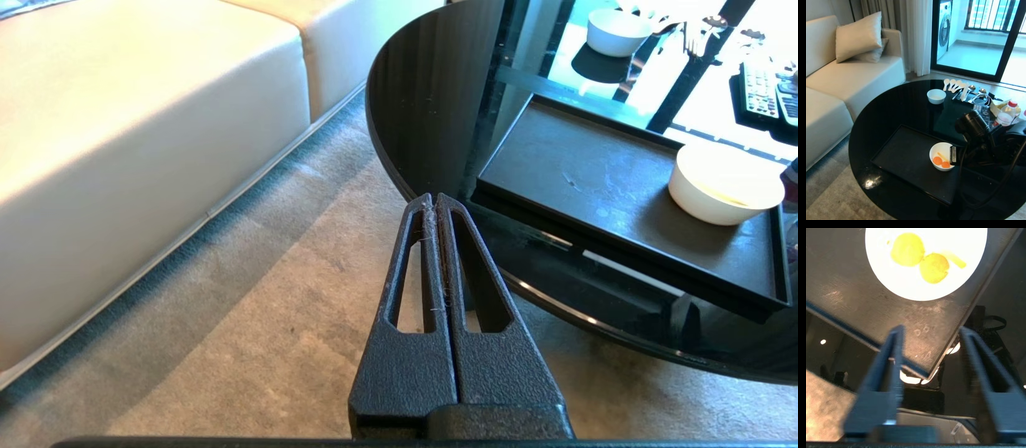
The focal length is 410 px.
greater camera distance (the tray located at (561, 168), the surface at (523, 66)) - the surface at (523, 66)
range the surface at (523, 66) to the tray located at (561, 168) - 11.9in
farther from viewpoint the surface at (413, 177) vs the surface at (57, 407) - the surface at (57, 407)
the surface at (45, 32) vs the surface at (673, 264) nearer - the surface at (673, 264)
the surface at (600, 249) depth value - 18.8in
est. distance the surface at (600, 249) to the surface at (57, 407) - 37.4in
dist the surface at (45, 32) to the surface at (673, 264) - 43.9in
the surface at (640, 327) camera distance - 16.4in
